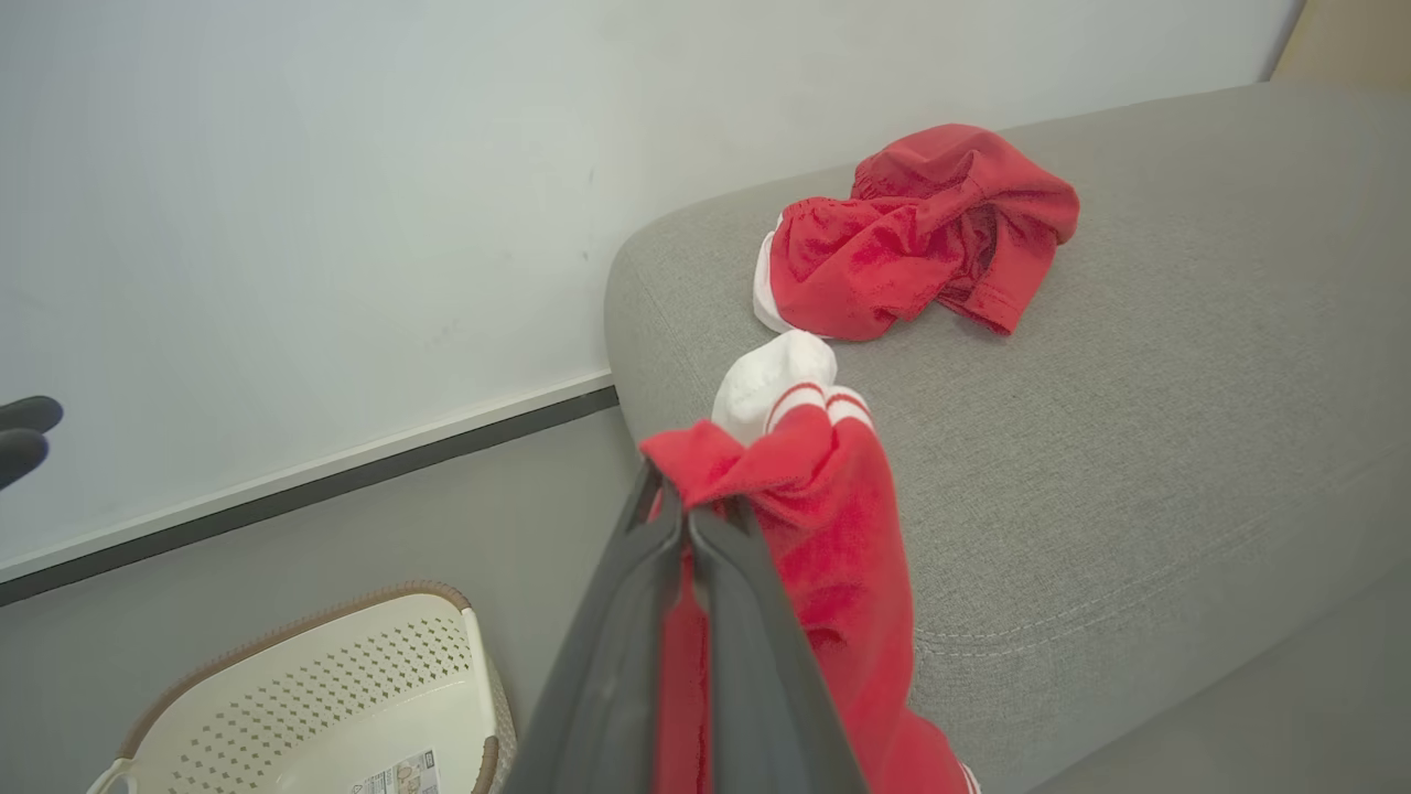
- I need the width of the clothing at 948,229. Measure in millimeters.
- Approx. 187 mm.
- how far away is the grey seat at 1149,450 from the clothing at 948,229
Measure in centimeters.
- Approx. 16.5 cm.
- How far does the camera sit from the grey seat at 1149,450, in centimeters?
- Approx. 27.2 cm.
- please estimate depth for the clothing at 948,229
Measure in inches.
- Approx. 12.6 in.
